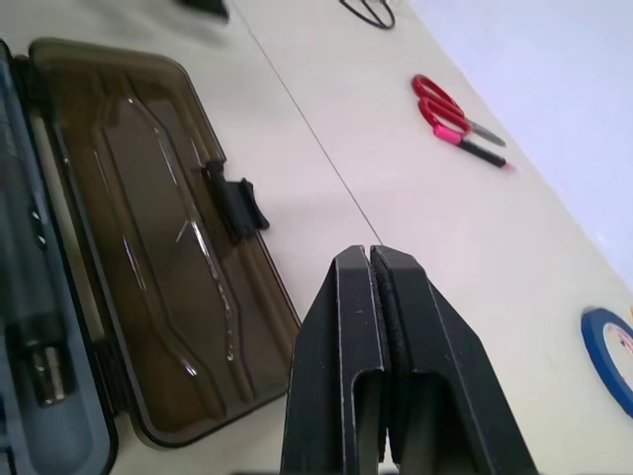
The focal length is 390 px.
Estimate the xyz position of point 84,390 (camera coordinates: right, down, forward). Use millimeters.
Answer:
(-81, 54, 138)

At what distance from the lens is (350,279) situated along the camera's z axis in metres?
0.075

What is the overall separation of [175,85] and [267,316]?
0.510 ft

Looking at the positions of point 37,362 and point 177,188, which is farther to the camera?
point 177,188

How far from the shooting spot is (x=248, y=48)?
327mm

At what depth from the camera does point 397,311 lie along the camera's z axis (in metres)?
0.068

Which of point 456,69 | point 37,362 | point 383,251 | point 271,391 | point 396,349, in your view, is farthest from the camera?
point 456,69

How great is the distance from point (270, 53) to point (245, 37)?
0.97 inches

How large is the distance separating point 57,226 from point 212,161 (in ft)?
0.302

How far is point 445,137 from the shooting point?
460 mm

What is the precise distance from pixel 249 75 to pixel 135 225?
0.171 metres

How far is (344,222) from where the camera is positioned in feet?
0.905

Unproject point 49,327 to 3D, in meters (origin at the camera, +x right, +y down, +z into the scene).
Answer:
(-0.097, 0.033, 0.143)

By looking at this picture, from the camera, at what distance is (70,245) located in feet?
0.558

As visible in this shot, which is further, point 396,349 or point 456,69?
point 456,69

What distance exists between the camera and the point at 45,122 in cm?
19.5

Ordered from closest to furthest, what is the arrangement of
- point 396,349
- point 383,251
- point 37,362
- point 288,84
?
point 396,349 → point 383,251 → point 37,362 → point 288,84

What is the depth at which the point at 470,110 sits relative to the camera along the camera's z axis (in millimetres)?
566

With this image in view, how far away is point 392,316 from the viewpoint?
6.8 cm

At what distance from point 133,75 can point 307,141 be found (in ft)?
0.420

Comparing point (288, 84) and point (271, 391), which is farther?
point (288, 84)

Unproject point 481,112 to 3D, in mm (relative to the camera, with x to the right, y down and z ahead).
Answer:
(255, -190, 587)

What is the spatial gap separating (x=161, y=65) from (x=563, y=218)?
54.4 cm
